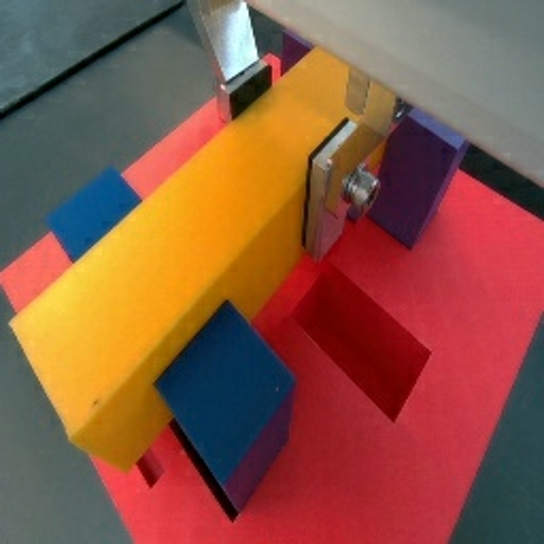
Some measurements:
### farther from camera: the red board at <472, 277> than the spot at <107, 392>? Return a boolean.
true

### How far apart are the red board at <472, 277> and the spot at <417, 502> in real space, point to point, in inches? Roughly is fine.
I get 4 in.

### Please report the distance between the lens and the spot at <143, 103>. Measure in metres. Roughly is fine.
It's about 0.34 m away.

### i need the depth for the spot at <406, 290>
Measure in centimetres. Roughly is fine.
Approximately 17 cm.

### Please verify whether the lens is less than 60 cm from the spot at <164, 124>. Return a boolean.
true

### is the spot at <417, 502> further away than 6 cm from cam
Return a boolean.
true

